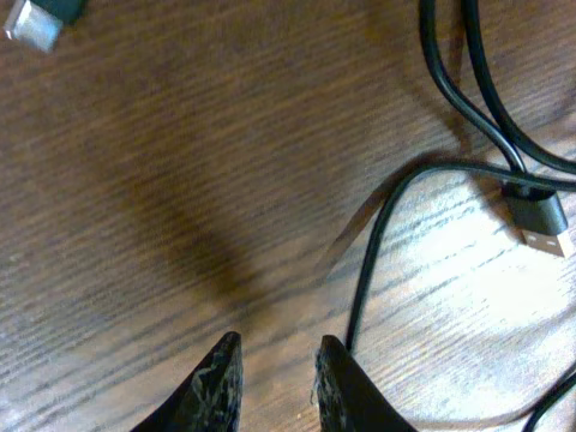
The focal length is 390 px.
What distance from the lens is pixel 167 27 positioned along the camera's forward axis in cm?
8.2

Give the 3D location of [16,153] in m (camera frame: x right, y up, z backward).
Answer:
(-0.056, 0.013, -0.079)

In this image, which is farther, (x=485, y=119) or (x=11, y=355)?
(x=485, y=119)

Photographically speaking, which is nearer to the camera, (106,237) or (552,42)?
(106,237)

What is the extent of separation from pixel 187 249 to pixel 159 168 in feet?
0.067

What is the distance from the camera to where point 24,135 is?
7.9 cm

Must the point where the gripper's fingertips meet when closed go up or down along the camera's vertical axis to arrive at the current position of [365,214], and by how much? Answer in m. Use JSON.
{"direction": "up", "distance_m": 0.034}

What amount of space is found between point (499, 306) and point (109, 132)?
0.438 ft

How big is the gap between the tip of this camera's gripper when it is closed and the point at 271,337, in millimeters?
14

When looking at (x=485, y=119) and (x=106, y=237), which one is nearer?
(x=106, y=237)

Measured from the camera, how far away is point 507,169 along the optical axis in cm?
12.0

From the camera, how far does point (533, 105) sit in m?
0.119

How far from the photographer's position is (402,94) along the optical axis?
4.09 inches

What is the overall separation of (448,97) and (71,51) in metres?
0.092

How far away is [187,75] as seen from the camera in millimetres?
86

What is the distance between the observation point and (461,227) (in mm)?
121

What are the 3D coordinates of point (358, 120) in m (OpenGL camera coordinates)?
(0.018, 0.025, -0.102)

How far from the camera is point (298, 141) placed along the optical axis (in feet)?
0.320

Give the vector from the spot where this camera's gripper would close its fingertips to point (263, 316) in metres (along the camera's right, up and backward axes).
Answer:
(-0.006, 0.007, -0.011)

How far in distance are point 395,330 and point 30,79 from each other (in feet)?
0.378

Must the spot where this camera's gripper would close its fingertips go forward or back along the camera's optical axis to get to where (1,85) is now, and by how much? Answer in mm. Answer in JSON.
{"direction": "back", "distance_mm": 19}

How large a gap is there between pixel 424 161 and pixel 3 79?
0.334 ft

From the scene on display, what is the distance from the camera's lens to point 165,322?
0.320ft

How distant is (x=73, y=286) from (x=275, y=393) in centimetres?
6.3

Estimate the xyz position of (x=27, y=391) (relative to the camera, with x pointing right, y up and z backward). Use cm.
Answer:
(-6.1, -4.1, -9.1)
